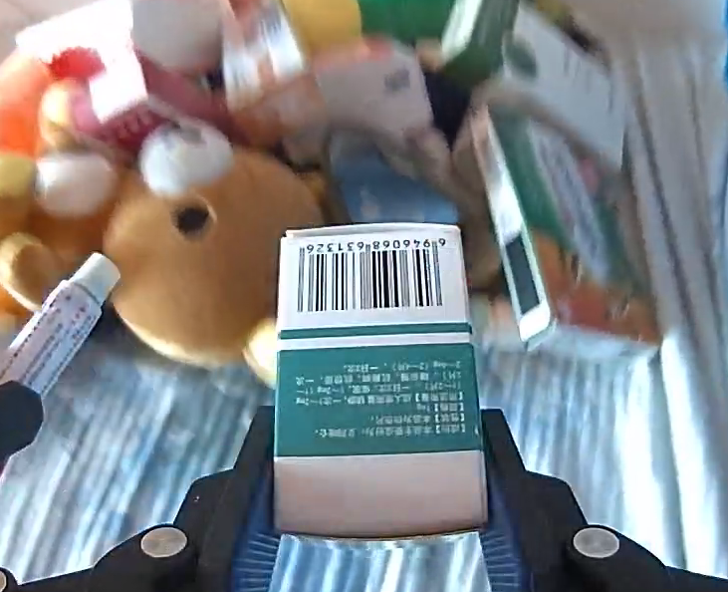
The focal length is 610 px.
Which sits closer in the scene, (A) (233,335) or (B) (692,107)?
(A) (233,335)

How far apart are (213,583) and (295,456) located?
0.03m

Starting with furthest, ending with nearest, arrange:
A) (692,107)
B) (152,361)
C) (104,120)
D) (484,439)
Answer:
1. (692,107)
2. (152,361)
3. (104,120)
4. (484,439)

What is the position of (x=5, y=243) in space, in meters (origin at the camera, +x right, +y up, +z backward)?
(-0.163, 0.022, -0.245)

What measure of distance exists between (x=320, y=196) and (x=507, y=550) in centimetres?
24.8

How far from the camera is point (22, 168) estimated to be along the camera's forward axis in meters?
0.25

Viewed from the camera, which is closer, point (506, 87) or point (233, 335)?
point (233, 335)

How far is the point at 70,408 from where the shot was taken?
319 millimetres

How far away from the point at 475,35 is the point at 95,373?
303mm

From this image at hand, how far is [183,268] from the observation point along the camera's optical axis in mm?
255

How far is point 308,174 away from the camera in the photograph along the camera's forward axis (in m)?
0.31

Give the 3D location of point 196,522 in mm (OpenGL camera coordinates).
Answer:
(-25, -34, -85)

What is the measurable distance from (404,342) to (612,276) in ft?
0.77

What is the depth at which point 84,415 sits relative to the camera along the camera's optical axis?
0.32 metres

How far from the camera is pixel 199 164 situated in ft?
0.87

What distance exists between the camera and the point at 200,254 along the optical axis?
25.5 cm

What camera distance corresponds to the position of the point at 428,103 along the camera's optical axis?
0.36m

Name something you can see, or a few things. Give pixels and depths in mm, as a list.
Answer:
- green-and-white box (375, 383): 110 mm
